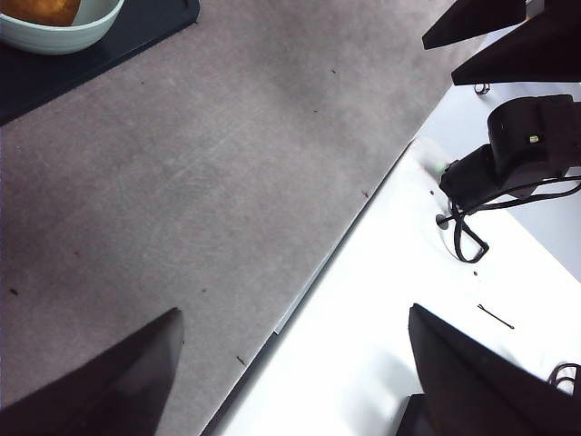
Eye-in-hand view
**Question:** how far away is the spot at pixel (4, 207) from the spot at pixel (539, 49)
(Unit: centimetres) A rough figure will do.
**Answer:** Roughly 32 centimetres

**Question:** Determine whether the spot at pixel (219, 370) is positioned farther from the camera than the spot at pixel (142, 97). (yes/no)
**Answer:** No

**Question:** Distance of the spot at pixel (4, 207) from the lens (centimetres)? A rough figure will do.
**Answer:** Roughly 28 centimetres

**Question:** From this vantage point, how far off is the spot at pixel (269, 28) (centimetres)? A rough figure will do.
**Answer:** Roughly 47 centimetres

